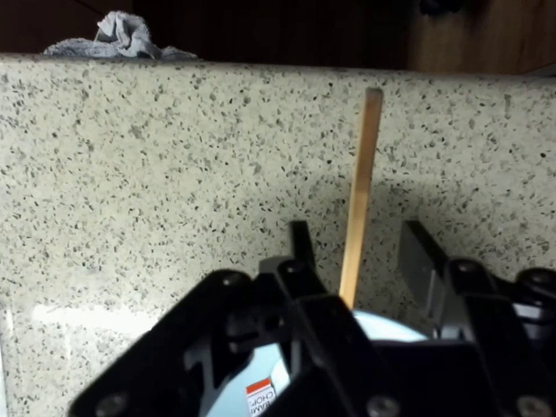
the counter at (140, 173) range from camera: 11.0 in
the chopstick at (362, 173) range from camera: 5.9 in
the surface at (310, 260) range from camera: 5.3 in
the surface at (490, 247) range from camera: 10.2 in
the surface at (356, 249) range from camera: 6.6 in
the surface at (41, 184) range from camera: 11.4 in
